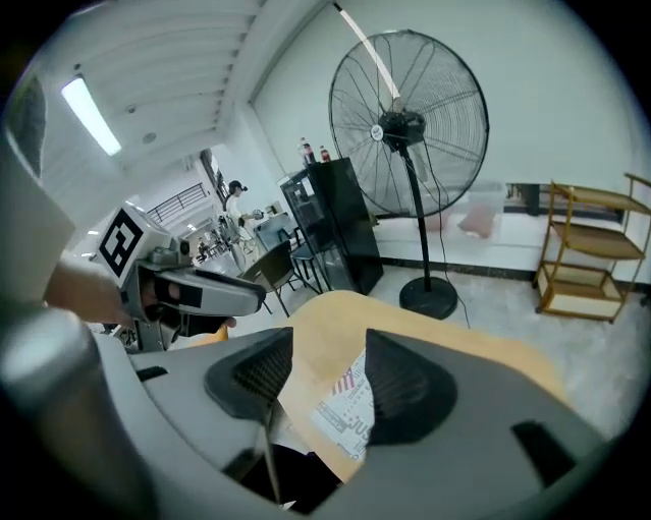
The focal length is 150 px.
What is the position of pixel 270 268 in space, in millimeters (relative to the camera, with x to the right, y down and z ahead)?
(-391, 59, 1066)

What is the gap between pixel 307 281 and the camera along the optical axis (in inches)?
68.91

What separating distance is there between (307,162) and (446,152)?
0.734 metres

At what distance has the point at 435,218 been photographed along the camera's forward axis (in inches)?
33.40

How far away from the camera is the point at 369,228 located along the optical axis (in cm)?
110.2

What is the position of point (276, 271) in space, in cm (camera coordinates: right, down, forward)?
(-36.2, 8.3, 111.5)

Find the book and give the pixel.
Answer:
(341,406)

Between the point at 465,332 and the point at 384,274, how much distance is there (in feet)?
3.354

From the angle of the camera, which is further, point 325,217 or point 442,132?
point 325,217

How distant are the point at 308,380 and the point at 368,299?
355 mm

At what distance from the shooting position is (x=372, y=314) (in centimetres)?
51.5

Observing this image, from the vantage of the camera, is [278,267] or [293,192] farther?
[278,267]

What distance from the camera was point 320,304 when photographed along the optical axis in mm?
668

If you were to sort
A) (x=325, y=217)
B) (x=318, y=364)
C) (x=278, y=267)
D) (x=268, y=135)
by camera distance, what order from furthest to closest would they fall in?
(x=268, y=135) → (x=278, y=267) → (x=325, y=217) → (x=318, y=364)

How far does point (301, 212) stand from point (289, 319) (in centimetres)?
68.9

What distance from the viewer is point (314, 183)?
0.784 m

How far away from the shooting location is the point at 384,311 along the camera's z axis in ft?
1.653

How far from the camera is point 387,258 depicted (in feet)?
4.530
